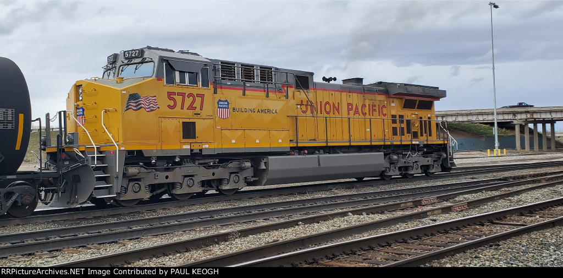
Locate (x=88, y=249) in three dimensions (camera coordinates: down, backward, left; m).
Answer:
(1.67, -6.78, 2.94)

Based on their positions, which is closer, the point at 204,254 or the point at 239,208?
the point at 204,254

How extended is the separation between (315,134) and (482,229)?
685 cm

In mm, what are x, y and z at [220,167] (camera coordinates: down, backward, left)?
(732, -11438, 1556)

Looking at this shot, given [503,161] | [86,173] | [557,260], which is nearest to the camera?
[557,260]

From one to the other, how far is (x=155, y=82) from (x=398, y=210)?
620 centimetres

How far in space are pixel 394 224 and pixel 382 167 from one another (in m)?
7.22

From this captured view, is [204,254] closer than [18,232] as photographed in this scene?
Yes

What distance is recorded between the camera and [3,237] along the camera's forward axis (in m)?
7.05

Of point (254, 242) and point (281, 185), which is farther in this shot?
point (281, 185)

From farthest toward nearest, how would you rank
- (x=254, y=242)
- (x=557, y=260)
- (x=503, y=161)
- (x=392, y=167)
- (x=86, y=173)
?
(x=503, y=161) > (x=392, y=167) > (x=86, y=173) > (x=254, y=242) > (x=557, y=260)

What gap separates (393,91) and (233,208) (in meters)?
8.97

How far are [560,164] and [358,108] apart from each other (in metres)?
14.4

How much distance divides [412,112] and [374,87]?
220 centimetres

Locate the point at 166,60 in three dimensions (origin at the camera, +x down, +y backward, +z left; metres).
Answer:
(-1.82, -10.36, 2.66)

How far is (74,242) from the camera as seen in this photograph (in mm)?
6902

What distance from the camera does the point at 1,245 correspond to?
269 inches

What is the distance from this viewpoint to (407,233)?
22.5ft

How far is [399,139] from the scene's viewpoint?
53.8ft

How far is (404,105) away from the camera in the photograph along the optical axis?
1700 centimetres

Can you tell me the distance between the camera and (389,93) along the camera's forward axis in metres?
16.5

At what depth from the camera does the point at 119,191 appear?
9.48 metres

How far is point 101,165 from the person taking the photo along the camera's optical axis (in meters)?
9.47
